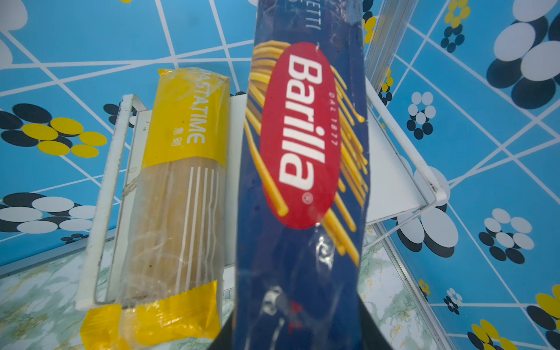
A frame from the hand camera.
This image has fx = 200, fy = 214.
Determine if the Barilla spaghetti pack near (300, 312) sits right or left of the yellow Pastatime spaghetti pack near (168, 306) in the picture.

Right

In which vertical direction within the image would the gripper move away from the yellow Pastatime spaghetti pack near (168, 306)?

Up

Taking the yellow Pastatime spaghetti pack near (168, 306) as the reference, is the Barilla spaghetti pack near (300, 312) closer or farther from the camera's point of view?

Closer

